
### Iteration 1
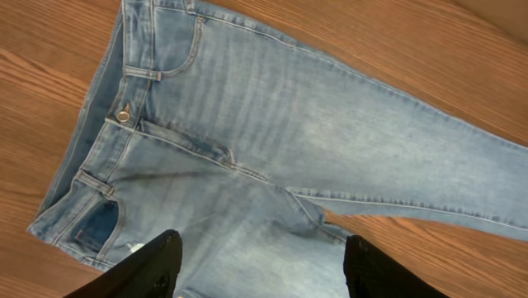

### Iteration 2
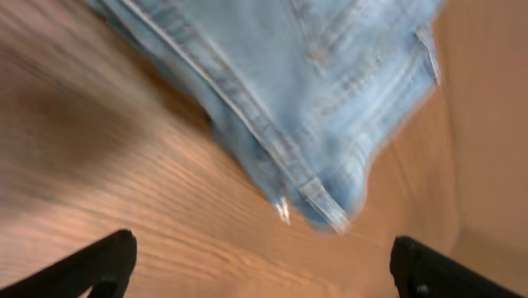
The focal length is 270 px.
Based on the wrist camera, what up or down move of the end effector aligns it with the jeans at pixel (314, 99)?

3.3 cm up

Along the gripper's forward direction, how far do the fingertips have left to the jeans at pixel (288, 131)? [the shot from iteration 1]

31.9 cm

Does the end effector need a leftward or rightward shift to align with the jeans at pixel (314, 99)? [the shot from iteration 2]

right

